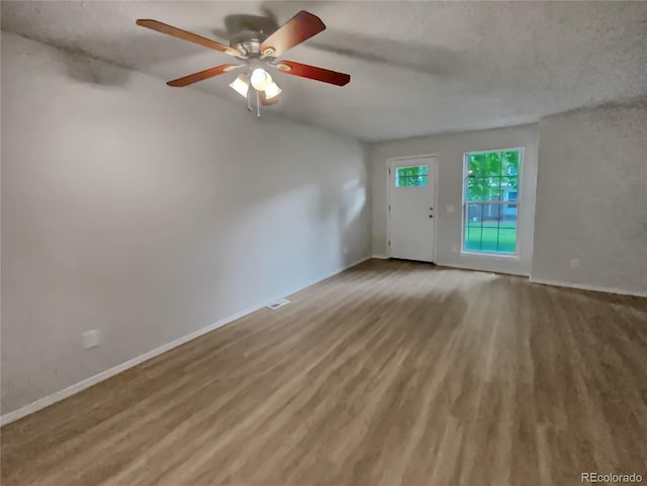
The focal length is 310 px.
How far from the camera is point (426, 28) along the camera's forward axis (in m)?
1.91

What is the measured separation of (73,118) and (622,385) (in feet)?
13.6

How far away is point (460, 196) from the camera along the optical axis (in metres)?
5.31

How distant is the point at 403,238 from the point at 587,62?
3.85 metres

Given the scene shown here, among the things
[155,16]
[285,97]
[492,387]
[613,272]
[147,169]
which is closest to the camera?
[155,16]

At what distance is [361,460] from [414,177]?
198 inches

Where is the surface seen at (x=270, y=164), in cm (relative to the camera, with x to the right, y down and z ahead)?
(-64, -94, 374)

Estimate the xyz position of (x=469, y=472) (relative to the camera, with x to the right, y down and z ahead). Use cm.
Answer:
(71, 111, 151)

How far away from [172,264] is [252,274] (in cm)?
99

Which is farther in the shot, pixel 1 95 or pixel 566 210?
pixel 566 210

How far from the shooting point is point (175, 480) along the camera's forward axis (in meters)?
1.49

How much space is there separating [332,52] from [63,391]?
3005 millimetres

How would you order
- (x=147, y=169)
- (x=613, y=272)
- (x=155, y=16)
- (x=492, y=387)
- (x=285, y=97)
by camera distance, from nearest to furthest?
(x=155, y=16) → (x=492, y=387) → (x=147, y=169) → (x=285, y=97) → (x=613, y=272)

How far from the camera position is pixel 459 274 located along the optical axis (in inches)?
197

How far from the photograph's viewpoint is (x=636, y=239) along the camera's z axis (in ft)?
12.5

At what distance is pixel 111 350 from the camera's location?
239cm

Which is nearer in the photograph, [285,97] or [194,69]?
[194,69]

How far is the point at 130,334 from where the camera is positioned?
8.23 ft

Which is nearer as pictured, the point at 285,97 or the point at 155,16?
the point at 155,16

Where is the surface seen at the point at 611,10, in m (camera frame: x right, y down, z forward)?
(1.62, -1.31, 1.76)

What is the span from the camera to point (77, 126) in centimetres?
213

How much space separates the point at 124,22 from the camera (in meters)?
1.81

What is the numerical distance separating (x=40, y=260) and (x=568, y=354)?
12.9 feet
